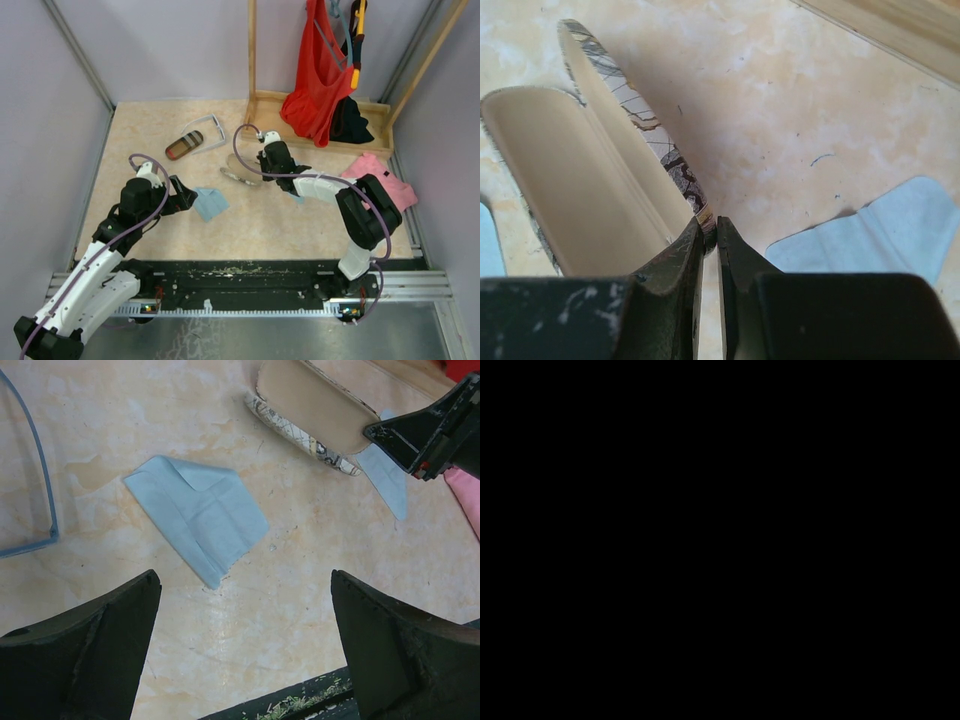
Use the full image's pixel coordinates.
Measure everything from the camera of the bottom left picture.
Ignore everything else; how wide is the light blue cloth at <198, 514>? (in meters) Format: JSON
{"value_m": 0.132}
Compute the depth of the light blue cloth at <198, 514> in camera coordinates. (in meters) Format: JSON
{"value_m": 0.303}
